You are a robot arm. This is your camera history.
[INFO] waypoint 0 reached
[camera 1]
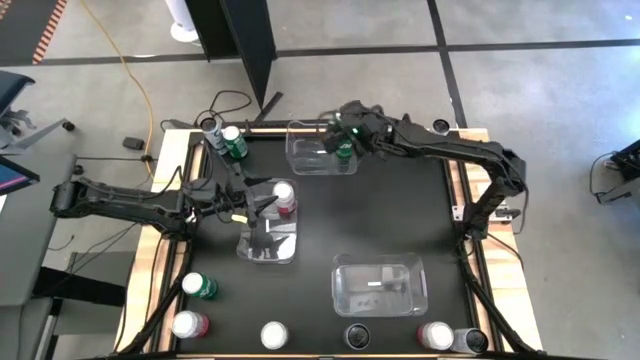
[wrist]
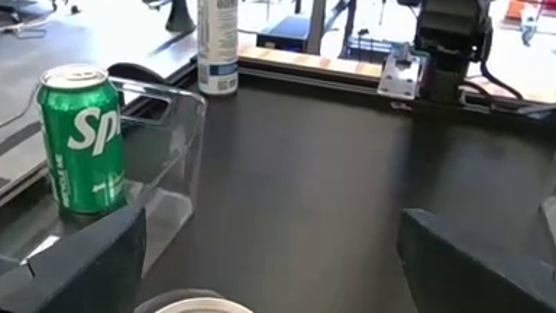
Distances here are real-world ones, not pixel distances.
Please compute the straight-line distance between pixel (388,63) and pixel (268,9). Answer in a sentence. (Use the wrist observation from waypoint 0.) I get 136.9 in.
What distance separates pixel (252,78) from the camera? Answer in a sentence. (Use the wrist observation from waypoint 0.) It's about 29.0 in away.
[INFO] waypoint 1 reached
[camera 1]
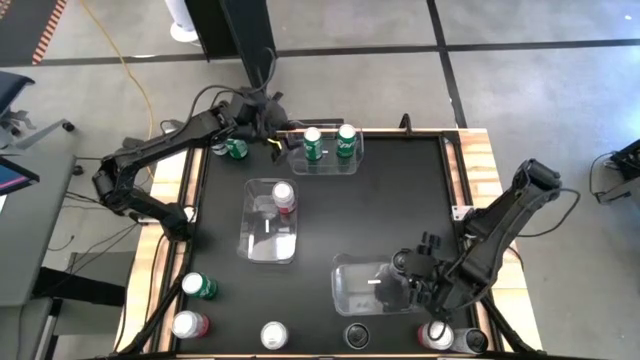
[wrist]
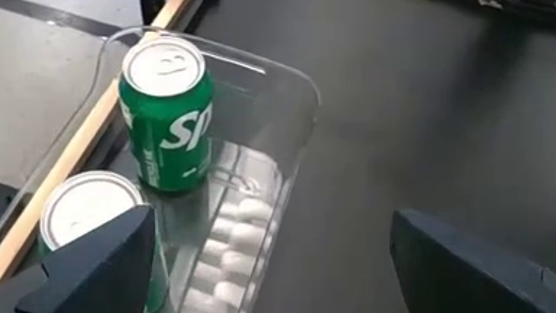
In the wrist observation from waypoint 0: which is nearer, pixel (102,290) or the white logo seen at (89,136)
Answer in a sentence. Pixel (102,290) is the nearer one.
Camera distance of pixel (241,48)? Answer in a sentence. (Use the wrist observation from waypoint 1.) I'd say 19.7 in.
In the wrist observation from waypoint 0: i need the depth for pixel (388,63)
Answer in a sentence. It's 30.7 in away.
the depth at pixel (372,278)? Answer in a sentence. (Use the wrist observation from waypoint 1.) The camera is 15.1 in from pixel (372,278).
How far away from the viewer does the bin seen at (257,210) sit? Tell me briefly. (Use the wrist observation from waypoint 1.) About 15.7 in.
